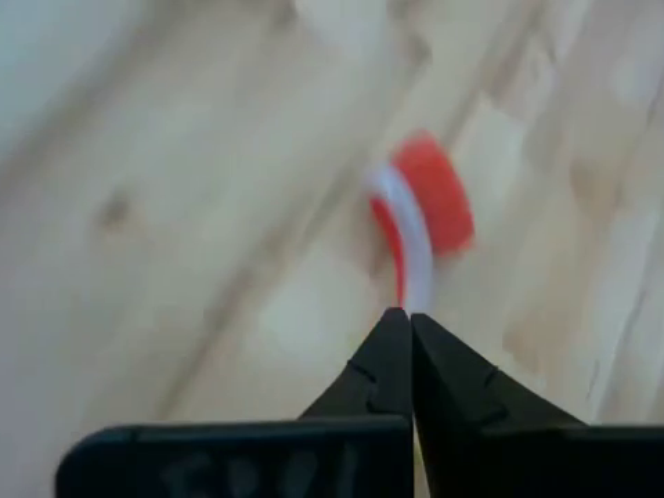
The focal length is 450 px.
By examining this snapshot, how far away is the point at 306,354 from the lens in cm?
24.2

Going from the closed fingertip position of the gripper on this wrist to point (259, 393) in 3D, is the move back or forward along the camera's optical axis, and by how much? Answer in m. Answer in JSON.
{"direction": "forward", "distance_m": 0.123}

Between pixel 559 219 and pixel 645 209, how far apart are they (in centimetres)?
8.9

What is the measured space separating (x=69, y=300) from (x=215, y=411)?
0.084 meters

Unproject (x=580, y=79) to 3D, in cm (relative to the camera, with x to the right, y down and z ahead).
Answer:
(18.8, -12.8, 32.1)

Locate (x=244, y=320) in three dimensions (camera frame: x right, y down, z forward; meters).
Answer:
(-0.045, 0.037, 0.236)

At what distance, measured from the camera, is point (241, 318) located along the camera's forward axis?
0.774ft

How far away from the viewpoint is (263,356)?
0.236 metres

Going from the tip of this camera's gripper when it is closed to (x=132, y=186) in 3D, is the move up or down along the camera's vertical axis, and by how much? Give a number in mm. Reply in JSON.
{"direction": "up", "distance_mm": 51}

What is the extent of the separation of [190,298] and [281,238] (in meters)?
0.056

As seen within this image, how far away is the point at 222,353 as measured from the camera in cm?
23.0

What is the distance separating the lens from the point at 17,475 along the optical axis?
194 mm

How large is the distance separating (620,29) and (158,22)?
351 mm

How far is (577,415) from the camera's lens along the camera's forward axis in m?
0.269

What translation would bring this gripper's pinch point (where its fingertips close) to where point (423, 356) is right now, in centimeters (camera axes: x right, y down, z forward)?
(-0.3, 0.0, -2.7)

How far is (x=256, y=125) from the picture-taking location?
0.822ft

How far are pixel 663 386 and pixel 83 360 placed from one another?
36.1cm

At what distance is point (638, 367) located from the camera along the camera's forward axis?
292 mm

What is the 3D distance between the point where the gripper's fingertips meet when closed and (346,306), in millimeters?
143

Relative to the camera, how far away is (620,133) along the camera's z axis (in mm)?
325

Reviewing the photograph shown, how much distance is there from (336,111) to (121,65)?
0.115 meters

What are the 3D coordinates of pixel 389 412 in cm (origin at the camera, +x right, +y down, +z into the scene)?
(0.8, 2.2, 6.0)

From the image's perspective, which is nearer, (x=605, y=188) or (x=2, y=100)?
(x=2, y=100)

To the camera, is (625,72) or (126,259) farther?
(625,72)

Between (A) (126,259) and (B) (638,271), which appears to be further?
(B) (638,271)
